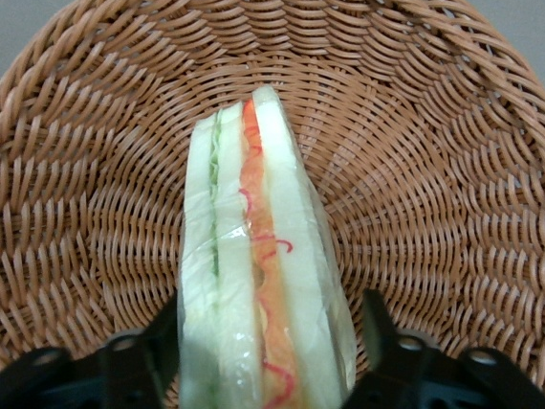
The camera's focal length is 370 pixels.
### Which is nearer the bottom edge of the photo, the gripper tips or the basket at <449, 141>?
the gripper tips

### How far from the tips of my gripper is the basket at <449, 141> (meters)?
0.120

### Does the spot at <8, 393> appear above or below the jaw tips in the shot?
below

